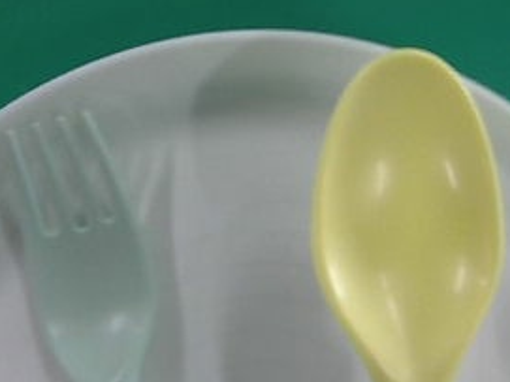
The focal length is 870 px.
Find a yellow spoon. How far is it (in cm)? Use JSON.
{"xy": [407, 204], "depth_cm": 15.7}
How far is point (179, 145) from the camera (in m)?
0.195
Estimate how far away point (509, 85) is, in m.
0.203
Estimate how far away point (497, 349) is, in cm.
19.4
